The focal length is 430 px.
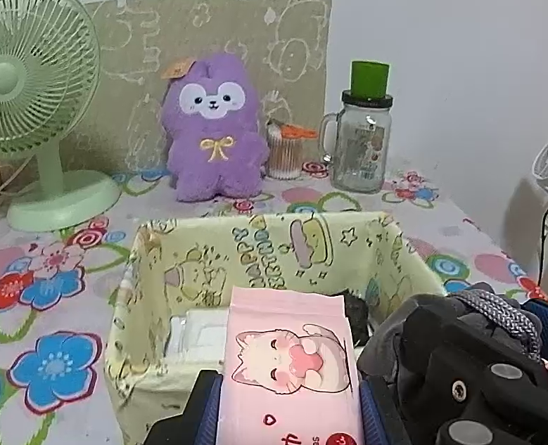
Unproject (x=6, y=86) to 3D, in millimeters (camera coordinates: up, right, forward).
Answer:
(152, -281, 379)

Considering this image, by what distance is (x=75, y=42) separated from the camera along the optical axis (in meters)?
0.406

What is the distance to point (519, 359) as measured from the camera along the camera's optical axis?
0.266ft

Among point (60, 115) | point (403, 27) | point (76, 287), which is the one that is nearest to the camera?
point (76, 287)

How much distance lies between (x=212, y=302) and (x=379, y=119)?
36.6cm

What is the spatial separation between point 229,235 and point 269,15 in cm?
44.3

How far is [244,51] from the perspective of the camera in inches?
25.04

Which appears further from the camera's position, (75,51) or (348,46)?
(348,46)

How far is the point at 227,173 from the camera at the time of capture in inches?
22.45

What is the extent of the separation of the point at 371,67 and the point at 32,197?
1.641ft

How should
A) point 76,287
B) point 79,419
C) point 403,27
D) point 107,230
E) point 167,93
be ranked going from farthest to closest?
point 403,27, point 167,93, point 107,230, point 76,287, point 79,419

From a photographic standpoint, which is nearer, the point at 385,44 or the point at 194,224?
the point at 194,224

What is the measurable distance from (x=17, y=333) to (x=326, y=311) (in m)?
0.333

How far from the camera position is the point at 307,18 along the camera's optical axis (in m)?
0.628

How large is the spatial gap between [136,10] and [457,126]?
0.592 meters

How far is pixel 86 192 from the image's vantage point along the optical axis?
0.559 m

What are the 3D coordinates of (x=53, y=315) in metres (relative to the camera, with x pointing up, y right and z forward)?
(-0.083, -0.208, 0.363)

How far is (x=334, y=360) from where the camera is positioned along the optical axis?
0.393 ft

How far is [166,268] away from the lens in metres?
0.328

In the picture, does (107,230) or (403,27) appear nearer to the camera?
(107,230)

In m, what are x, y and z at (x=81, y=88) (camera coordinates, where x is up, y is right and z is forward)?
(0.156, -0.216, 0.440)

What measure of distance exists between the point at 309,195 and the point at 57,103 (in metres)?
0.352

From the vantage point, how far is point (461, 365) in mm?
91
